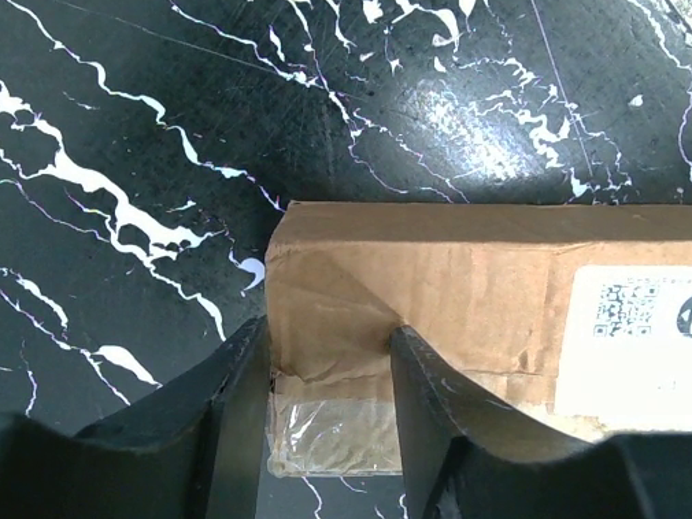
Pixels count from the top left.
As seen in the photo, which lies farther from the camera: the surface at (398, 39) or the surface at (470, 362)?
=> Ranking the surface at (398, 39) and the surface at (470, 362) by depth, the farther comes out as the surface at (398, 39).
Estimate how far from the lens the surface at (354, 345) is.
=> From where the picture was taken, the surface at (354, 345) is about 5.8 in away.
camera distance: the surface at (492, 177) less than the surface at (599, 418)?
=> no
Tell me the distance between the camera and the surface at (655, 337).
=> The distance between the lens and the surface at (655, 337) is 5.8 in.
depth from camera for the surface at (567, 310)
=> From the viewpoint of this photo, the surface at (567, 310) is 5.7 in away.
How far is the surface at (655, 337) to the surface at (470, 362)?
=> Going straight from the surface at (655, 337) to the surface at (470, 362) covers 2.0 in.
Quick check: how far is the surface at (492, 177) from the surface at (398, 39)?
=> In the real scene, the surface at (492, 177) and the surface at (398, 39) are separated by 2.4 in, point to point.
